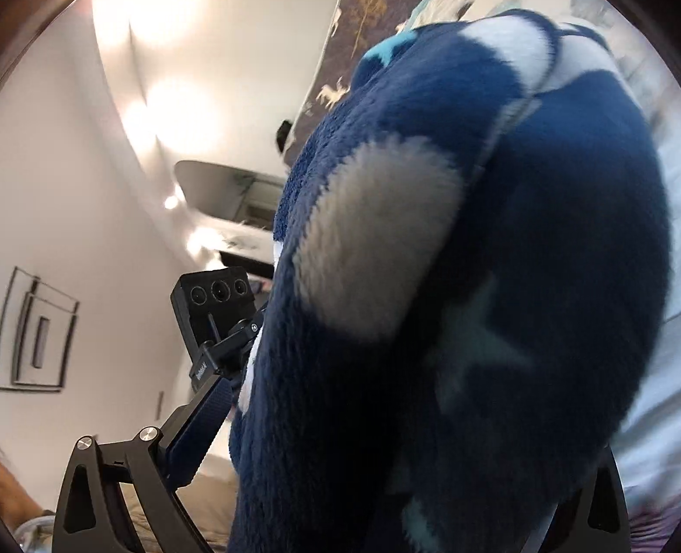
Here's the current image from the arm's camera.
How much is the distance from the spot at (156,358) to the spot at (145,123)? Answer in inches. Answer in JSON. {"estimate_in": 120.7}
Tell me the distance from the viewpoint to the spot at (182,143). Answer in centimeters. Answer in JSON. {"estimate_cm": 184.0}
